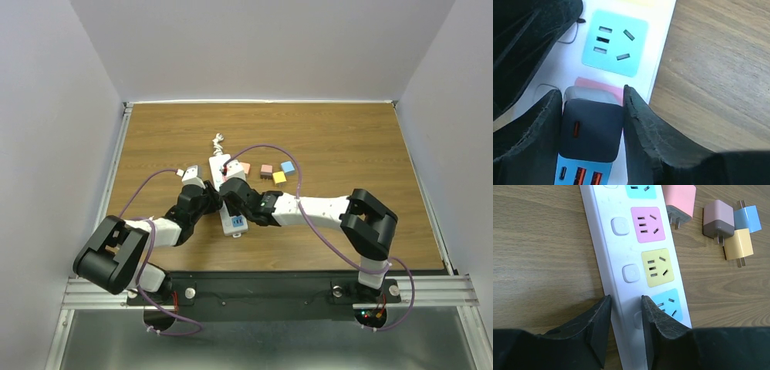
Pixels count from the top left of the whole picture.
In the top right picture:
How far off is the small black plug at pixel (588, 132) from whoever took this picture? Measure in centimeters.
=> 13.6 cm
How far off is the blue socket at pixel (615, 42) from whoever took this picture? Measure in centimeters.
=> 18.2 cm
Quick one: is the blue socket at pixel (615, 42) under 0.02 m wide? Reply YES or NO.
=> NO
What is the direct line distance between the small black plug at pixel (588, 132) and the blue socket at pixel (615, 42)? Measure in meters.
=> 0.064 m
